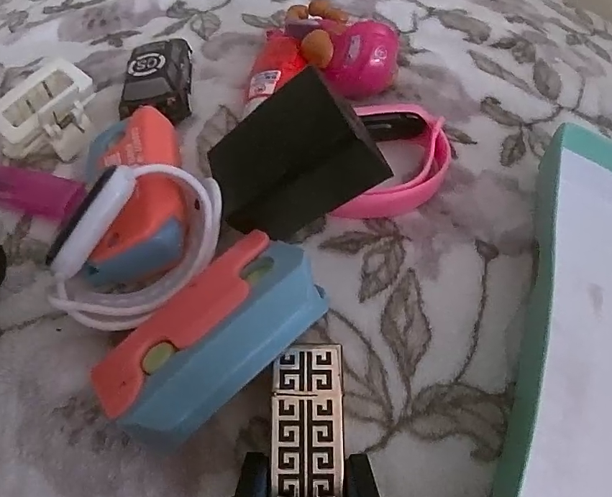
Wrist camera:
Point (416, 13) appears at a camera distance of 10 inches.
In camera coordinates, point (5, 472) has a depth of 4 inches.
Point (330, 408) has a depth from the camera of 4 inches.
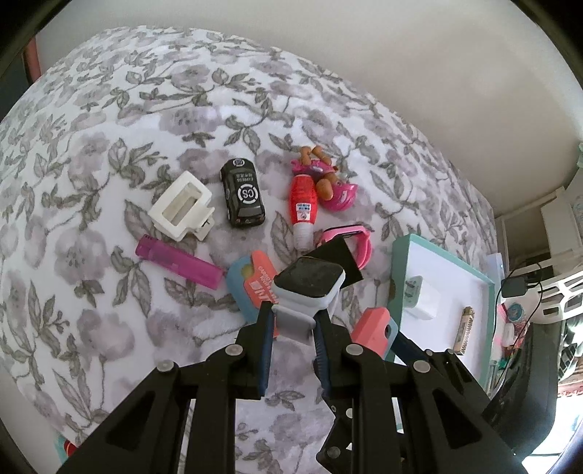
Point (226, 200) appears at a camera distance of 8 inches.
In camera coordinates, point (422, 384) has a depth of 2 inches.
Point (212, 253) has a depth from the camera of 7 inches.
